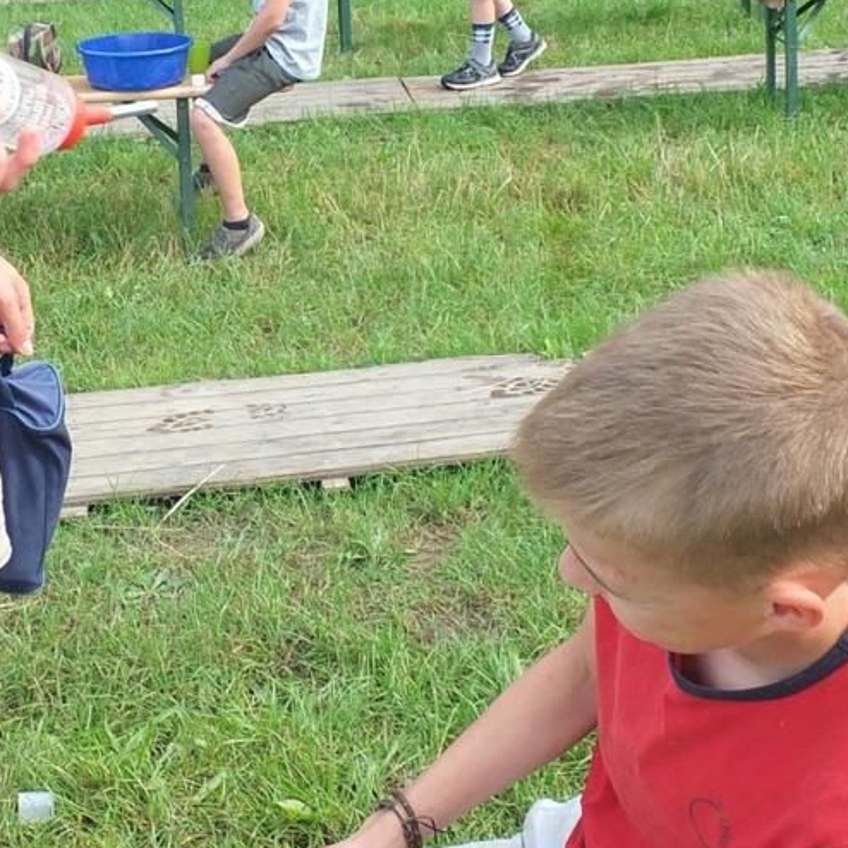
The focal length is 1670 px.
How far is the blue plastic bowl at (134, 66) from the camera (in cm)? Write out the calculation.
Opposite edges: (81, 66), (189, 59)
Actual span ~ 33.8 cm
Apparent span = sqrt((189 - 81)**2 + (66 - 59)**2) = 108 px
Distance from the camera = focal length * actual span / apparent span = 1670 * 33.8 / 108 = 522.6 cm
